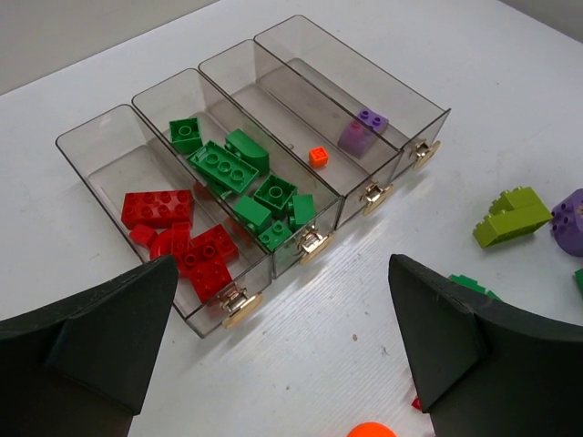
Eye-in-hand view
Would telling the robot to swing its gripper leftward in the camera frame send it toward it or away from it, with respect to the green brick located at [240, 145]?
(a) away from it
(b) toward it

b

Treating the image as a 2D array with row 0 at the bottom, is the green brick located at [240, 145] in a lower-numbered row than the purple brick located at [567, 213]?
(a) yes
(b) no

b

For the purple brick located at [567, 213] to have a smaller x coordinate than the green brick located at [240, 145], which way must the x-axis increase across the image: right or left?
(a) right
(b) left

b

To drag the purple brick located at [567, 213] away from the centre of the photo, which way should it be pulled, left or right?
(a) right
(b) left

a

